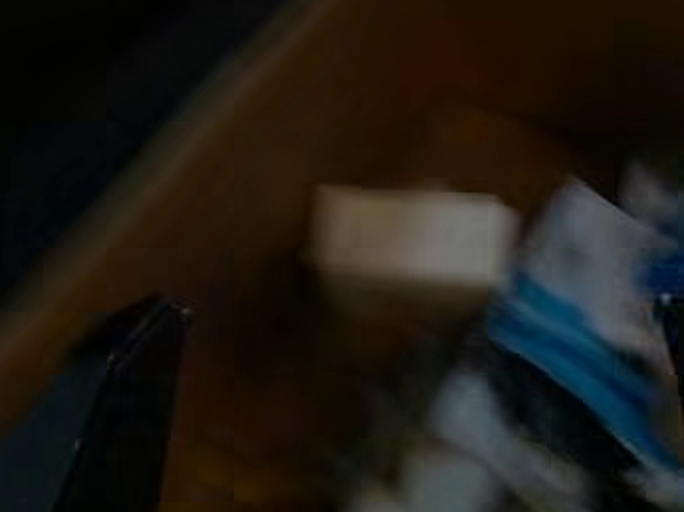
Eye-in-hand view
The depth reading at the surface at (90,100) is thirty-four centimetres.
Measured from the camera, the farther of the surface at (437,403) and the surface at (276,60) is the surface at (437,403).
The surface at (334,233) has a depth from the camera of forty-one centimetres.
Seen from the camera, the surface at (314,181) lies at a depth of forty-two centimetres.
